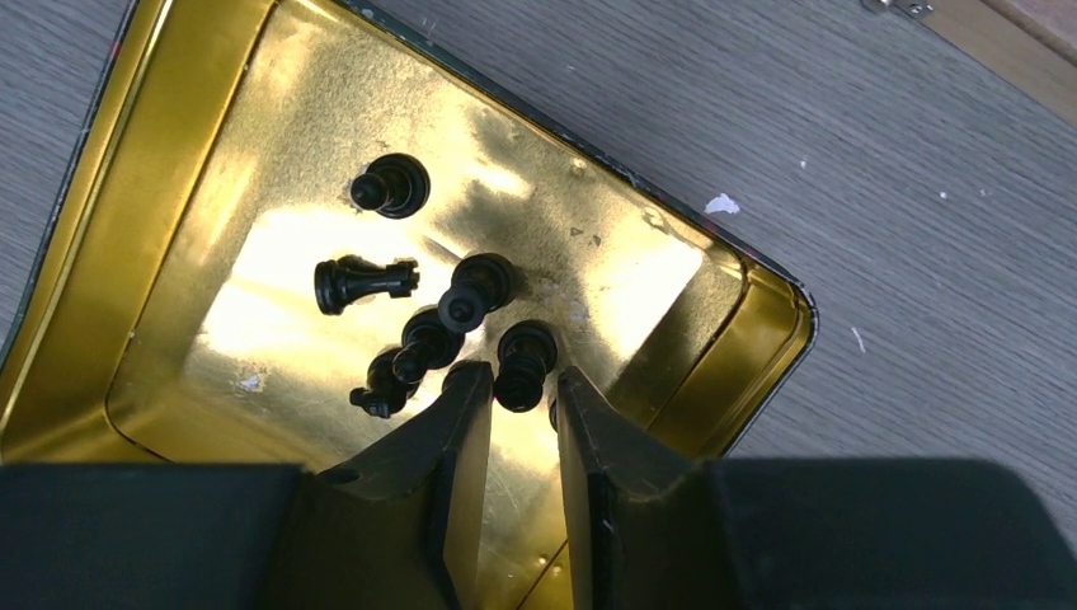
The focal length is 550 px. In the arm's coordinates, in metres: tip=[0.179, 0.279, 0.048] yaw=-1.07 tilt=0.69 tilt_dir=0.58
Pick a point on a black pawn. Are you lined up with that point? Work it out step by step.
Black pawn: at (528, 343)
Going straight down, the gripper lands at: (520, 377)
Gap right in the picture ≈ 0.001 m
Gap up in the picture ≈ 0.004 m
Picture right, in the arm's axes = (cos(yaw), sin(yaw)) = (cos(-1.07), sin(-1.07)) = (0.480, -0.877)
Picture up, in the arm's axes = (-sin(yaw), cos(yaw)) = (0.877, 0.480)
Move = gap right × picture right + gap up × picture up = 0.001 × (0.480, -0.877) + 0.004 × (0.877, 0.480) = (0.004, 0.001) m
Target = tip + move = (0.179, 0.279) + (0.004, 0.001) = (0.183, 0.280) m
Distance to move = √(0.004² + 0.001²) = 0.004 m
Lined up (within 0.02 m)? 0.004 < 0.02, so yes
